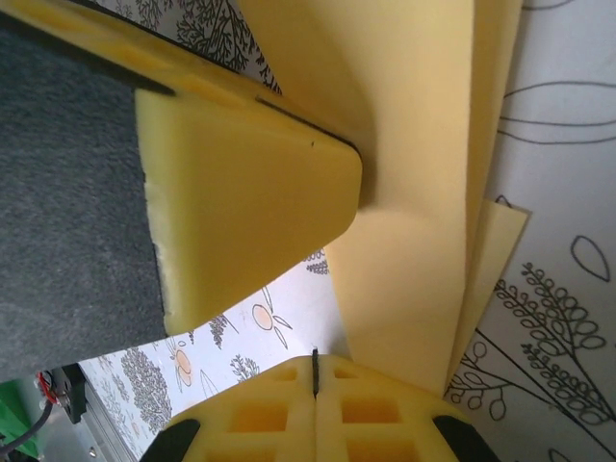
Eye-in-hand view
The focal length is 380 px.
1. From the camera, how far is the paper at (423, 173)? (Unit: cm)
6.4 cm
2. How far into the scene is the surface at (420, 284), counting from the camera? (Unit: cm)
7.0 cm
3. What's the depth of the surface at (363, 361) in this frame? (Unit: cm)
8.5 cm
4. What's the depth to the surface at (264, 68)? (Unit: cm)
8.6 cm
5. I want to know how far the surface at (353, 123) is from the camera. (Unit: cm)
7.1 cm
